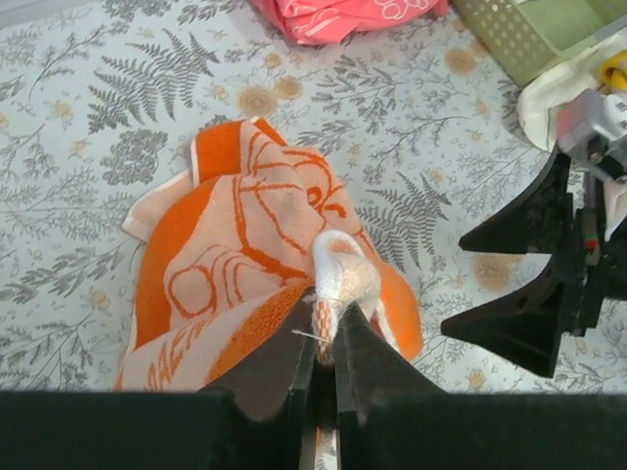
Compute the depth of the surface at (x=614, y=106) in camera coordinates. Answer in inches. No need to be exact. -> Around 11 in.
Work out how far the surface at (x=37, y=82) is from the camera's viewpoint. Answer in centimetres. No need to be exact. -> Around 52 cm.
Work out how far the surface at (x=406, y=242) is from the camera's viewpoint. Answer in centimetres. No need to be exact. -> Around 54 cm.
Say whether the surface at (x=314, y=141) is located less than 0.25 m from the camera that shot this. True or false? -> False.
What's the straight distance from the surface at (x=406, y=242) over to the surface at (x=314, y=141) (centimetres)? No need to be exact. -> Around 15 cm.
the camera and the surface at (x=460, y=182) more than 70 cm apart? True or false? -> False.
